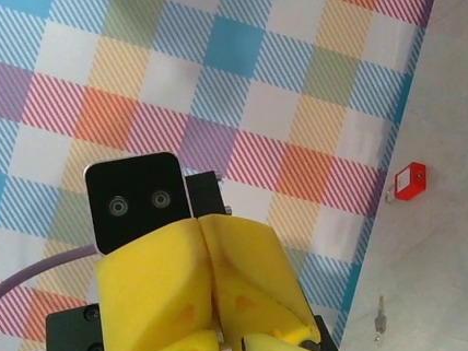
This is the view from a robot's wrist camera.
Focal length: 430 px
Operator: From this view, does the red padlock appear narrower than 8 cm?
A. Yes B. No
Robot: A
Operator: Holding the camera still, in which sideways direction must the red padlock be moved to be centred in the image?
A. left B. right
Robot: A
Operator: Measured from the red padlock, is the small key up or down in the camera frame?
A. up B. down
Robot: B
